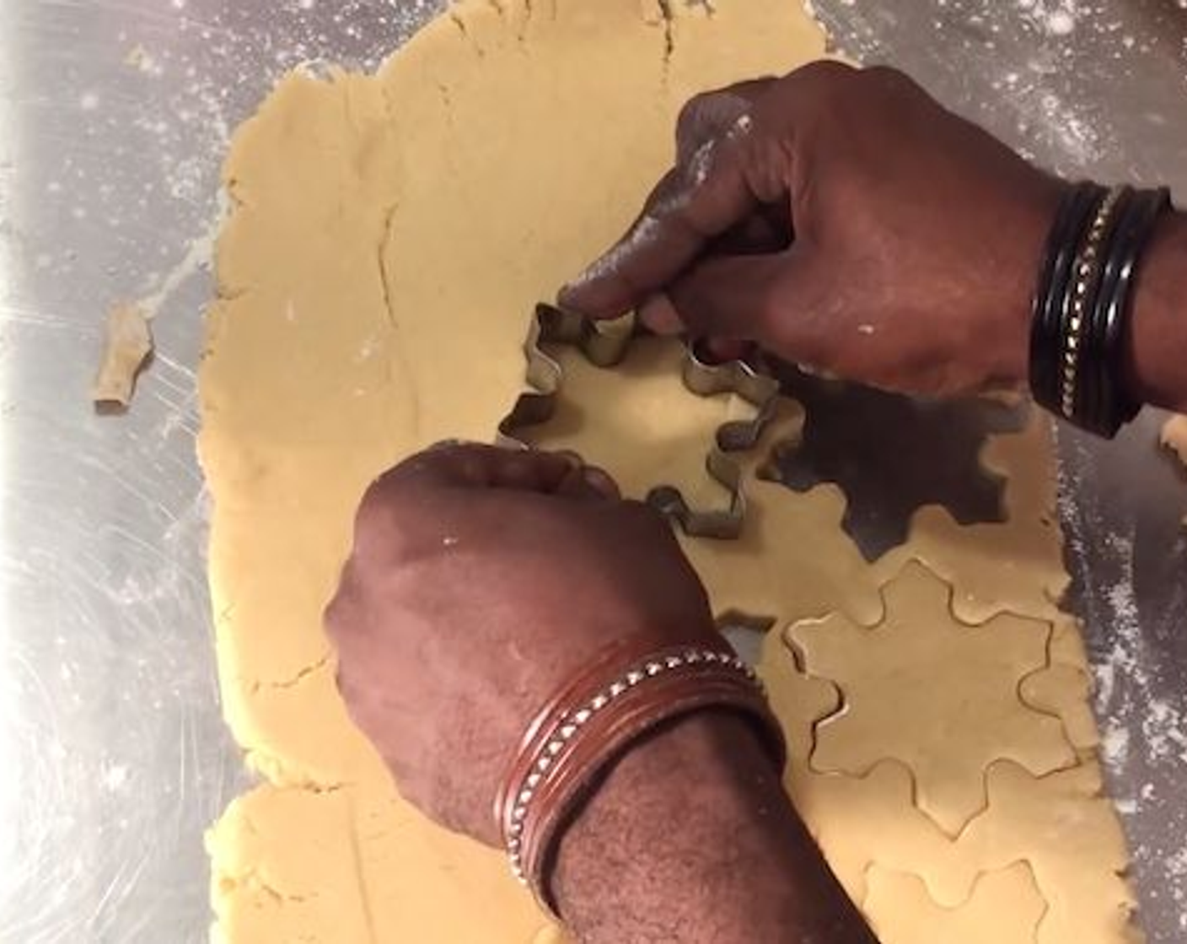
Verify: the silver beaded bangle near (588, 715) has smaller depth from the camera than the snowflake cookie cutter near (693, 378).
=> Yes.
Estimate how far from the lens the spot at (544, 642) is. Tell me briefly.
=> The distance between the lens and the spot at (544, 642) is 72.7 cm.
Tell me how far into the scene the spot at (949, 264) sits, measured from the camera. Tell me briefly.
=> The spot at (949, 264) has a depth from the camera of 78.3 cm.
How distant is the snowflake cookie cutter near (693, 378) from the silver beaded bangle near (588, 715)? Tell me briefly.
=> Straight-line distance, the silver beaded bangle near (588, 715) to the snowflake cookie cutter near (693, 378): 19.0 cm.
